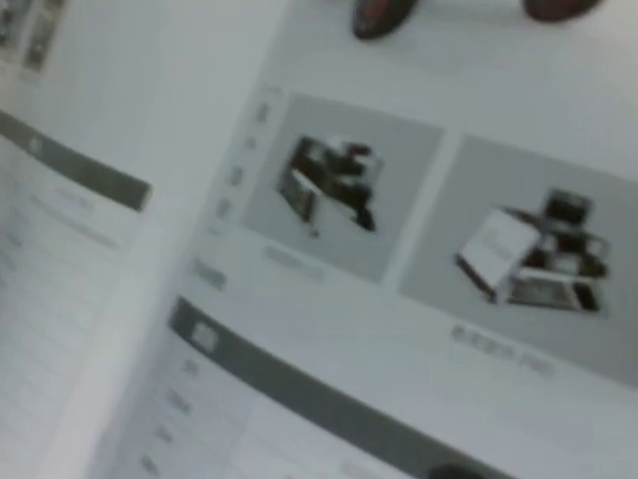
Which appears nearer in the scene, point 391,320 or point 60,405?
point 391,320

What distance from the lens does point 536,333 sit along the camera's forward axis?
0.181 m

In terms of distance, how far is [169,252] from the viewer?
250 millimetres

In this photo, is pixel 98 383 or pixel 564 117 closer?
pixel 564 117

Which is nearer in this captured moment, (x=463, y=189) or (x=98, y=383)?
(x=463, y=189)

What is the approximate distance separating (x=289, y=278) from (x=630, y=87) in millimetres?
84

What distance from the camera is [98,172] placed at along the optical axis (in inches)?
10.89

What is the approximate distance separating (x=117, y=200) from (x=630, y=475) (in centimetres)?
15.9

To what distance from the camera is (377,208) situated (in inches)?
8.29

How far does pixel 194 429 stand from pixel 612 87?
122mm

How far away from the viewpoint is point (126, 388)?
0.250m

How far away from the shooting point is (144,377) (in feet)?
0.807

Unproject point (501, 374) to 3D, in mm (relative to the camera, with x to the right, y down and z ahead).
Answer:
(35, 26, 183)

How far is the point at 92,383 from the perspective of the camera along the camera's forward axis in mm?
259

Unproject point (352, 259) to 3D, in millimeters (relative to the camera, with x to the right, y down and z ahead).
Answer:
(7, 4, 212)

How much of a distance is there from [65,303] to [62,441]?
40mm

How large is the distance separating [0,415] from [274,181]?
0.120 meters

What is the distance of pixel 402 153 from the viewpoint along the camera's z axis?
0.210 m

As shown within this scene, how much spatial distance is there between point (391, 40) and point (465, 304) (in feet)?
0.214

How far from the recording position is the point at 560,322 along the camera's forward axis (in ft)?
0.586

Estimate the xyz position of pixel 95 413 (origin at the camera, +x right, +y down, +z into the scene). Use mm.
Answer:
(-61, 47, 256)
